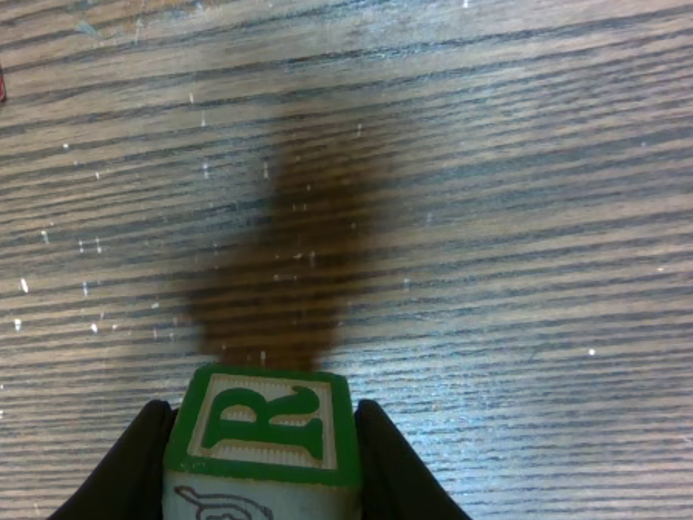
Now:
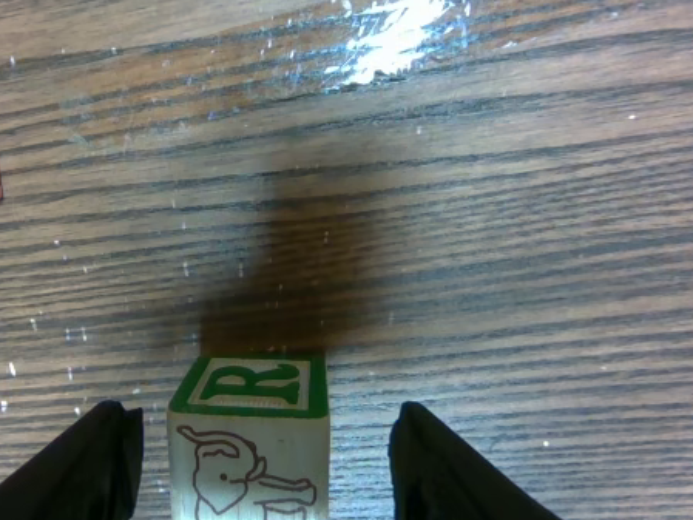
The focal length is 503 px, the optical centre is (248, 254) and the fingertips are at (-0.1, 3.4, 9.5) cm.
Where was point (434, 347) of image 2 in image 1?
[474, 251]
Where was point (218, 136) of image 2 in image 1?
[239, 19]
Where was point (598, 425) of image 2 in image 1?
[650, 331]
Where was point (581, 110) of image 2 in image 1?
out of view
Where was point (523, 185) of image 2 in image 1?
[583, 65]
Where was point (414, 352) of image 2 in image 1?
[452, 256]
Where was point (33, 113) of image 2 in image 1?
[34, 0]
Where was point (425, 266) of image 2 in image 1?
[467, 160]
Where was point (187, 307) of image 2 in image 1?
[207, 213]
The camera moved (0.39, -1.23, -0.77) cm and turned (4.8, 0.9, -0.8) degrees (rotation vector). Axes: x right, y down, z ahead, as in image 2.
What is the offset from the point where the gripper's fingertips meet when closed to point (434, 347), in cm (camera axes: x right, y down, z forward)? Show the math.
In image 1: (474, 251)
Lens distortion: small
With the camera's turn undone = (474, 251) rotated by (-4.8, -0.9, 0.8) degrees = (465, 296)
Disparity in y = 296 - 347 = -51 px
Pixels from centre = 296 - 254 = 42 px
Depth = (focal length × move down - pixels from centre × move ahead) / disparity = (503 × (-1.23) - 42 × (-0.77)) / (-51) = (-618.69 - (-32.34)) / (-51) = -586.35 / (-51) = 11.5 cm
Right of the camera = (x - centre x) × depth / focal length = (434 - 248) × 11.5 / 503 = 4.3 cm
Down from the camera = (y - centre y) × depth / focal length = (347 - 254) × 11.5 / 503 = 2.1 cm
Offset = (right, down, depth) - fingertips = (4.3, 2.1, 11.5) - (-0.1, 3.4, 9.5) = (4.4, -1.3, 2.0) cm
If I closed now, would that point be between the fingertips? no
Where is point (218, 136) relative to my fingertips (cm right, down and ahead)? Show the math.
In image 1: (239, 19)
Lens distortion: small
With the camera's turn undone = (239, 19) rotated by (-4.8, -0.9, 0.8) degrees = (234, 68)
Disparity in y = 68 - 136 = -68 px
Pixels from centre = 68 - 254 = -186 px
Depth = (focal length × move down - pixels from centre × move ahead) / disparity = (503 × (-1.23) - (-186) × (-0.77)) / (-68) = (-618.69 - 143.22) / (-68) = -761.91 / (-68) = 11.2 cm
Right of the camera = (x - centre x) × depth / focal length = (218 - 248) × 11.2 / 503 = -0.7 cm
Down from the camera = (y - centre y) × depth / focal length = (136 - 254) × 11.2 / 503 = -2.6 cm
Offset = (right, down, depth) - fingertips = (-0.7, -2.6, 11.2) - (-0.1, 3.4, 9.5) = (-0.6, -6.0, 1.7) cm
If I closed now, would that point be between the fingertips? no
